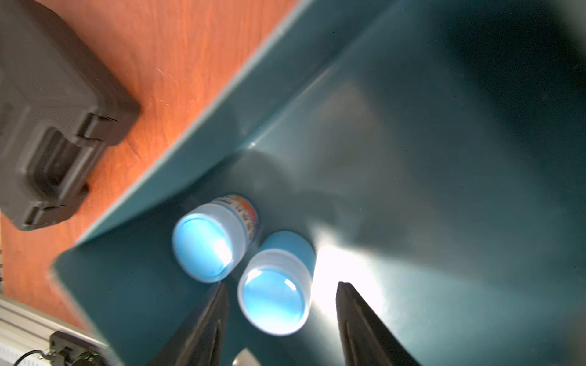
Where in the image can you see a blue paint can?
(209,247)

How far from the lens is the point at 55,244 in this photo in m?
0.345

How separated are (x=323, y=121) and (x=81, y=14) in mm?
358

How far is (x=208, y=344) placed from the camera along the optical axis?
74 mm

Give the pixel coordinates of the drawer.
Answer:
(412,126)

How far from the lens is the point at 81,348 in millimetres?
368

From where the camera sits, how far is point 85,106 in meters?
0.231

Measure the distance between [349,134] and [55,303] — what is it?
567mm

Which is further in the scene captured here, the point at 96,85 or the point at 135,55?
the point at 135,55

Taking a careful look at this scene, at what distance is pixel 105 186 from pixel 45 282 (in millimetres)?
238

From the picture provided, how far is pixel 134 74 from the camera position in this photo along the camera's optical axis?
26.8 cm

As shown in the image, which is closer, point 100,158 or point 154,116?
point 154,116

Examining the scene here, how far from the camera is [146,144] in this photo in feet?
0.925

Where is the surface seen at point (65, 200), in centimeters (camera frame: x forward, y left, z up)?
(28.8, 30.5, -2.7)

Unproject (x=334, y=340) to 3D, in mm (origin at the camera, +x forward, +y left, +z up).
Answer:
(166, -42, -121)

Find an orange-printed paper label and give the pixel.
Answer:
(246, 211)

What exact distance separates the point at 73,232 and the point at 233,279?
1.145 feet

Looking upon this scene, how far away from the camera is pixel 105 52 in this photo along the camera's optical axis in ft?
0.882

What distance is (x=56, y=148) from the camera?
0.246 m

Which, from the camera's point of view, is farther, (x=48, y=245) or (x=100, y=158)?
(x=48, y=245)
